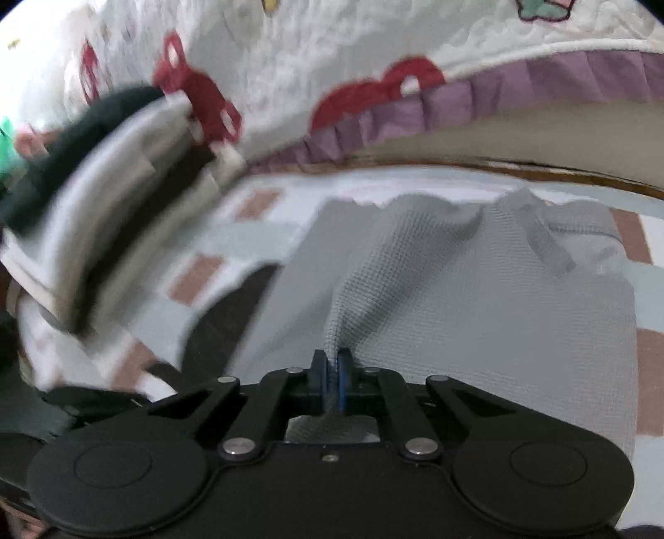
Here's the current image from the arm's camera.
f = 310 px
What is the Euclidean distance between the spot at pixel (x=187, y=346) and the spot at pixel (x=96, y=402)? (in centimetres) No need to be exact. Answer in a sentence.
The Euclidean distance from the spot at pixel (x=187, y=346) to the spot at pixel (x=96, y=402) measures 12 cm.

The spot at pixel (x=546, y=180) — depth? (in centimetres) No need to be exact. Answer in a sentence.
The spot at pixel (x=546, y=180) has a depth from the camera of 24 cm.

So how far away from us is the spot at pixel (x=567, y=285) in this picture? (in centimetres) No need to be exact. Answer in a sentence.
Along the camera's viewing axis, the spot at pixel (x=567, y=285) is 13 cm out.

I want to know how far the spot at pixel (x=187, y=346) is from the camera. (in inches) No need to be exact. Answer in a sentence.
Along the camera's viewing axis, the spot at pixel (x=187, y=346) is 11 in out.

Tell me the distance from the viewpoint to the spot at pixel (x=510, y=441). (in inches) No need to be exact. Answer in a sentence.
The spot at pixel (x=510, y=441) appears at a camera distance of 2 in.

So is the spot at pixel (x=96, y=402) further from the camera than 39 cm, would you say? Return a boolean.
false

